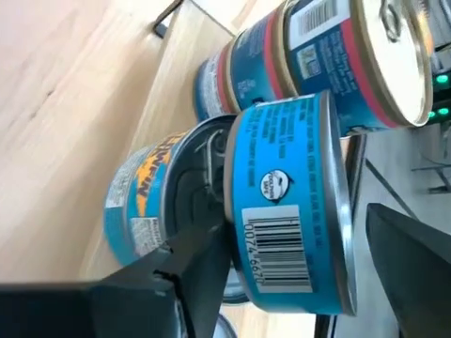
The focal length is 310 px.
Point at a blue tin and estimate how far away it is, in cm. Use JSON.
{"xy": [287, 203], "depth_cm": 8.8}
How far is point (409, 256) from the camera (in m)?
0.078
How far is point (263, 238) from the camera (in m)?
0.091
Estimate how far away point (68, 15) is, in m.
0.197
